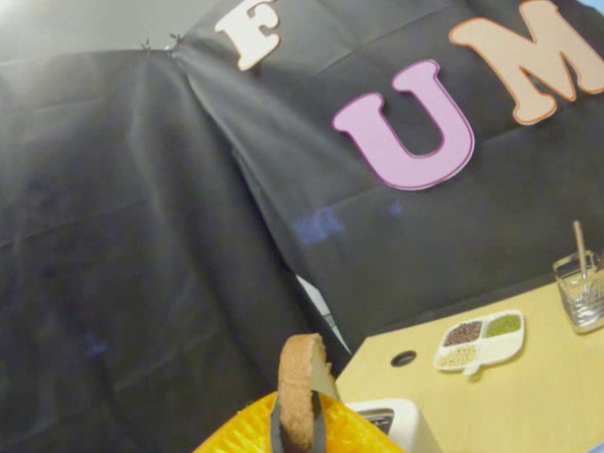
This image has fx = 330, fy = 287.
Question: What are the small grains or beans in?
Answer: A white divided dish

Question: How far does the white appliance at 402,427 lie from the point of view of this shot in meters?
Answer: around 0.191 m

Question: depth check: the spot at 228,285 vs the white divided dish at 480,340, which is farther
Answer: the spot at 228,285

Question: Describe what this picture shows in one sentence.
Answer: A tilted view from a gripper shows a light wood-coloured table with a divided dish, a clear container and a white object, in front of dark sheeting decorated with large letters.

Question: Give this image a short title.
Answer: Robot gripper by a tabletop

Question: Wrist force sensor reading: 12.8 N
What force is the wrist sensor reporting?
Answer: 12.8 N

